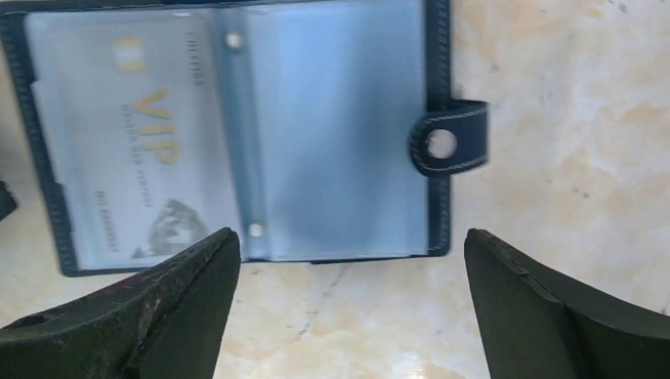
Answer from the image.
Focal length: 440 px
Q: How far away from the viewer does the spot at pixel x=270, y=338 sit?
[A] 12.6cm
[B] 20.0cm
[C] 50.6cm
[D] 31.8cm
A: B
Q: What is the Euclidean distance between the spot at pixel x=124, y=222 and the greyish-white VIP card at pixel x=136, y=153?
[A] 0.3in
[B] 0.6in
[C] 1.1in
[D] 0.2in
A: C
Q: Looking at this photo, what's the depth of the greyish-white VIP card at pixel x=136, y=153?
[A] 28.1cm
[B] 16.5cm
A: B
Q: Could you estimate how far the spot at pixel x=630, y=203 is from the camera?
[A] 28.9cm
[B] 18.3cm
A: B
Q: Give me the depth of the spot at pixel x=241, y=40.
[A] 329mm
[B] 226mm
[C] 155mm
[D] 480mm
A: C
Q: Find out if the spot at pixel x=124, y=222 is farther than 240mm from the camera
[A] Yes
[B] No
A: B
